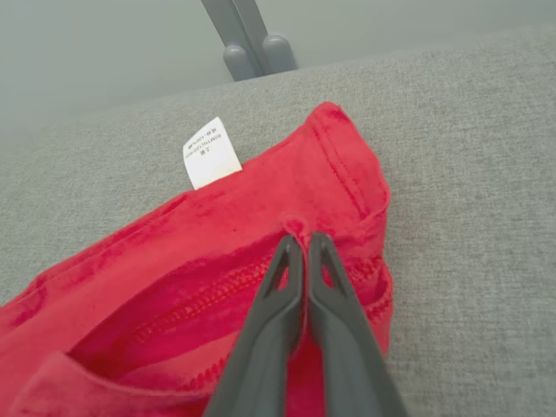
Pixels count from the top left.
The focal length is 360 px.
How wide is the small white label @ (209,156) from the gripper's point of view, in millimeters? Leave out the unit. 25
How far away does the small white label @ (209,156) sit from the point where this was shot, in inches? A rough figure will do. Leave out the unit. 7
